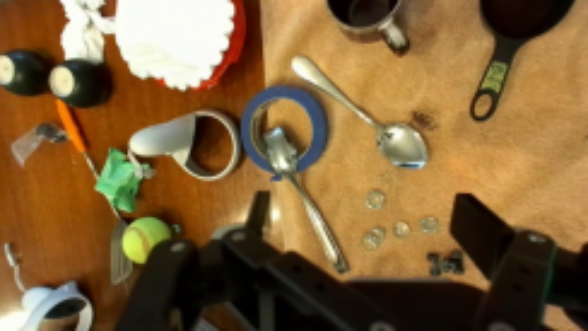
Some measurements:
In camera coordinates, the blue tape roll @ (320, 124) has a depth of 39.5 centimeters.
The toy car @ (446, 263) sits 38.8 centimeters from the camera.
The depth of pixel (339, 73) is 40.5 centimeters.
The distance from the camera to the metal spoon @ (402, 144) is 38.3 centimeters.
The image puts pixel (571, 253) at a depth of 11.5 centimeters.
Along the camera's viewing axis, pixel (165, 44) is 37.8 centimeters out.
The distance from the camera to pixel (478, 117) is 34.2 centimeters.
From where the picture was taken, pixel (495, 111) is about 36.6 centimeters away.
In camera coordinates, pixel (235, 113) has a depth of 45.4 centimeters.
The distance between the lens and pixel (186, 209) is 49.3 centimeters.
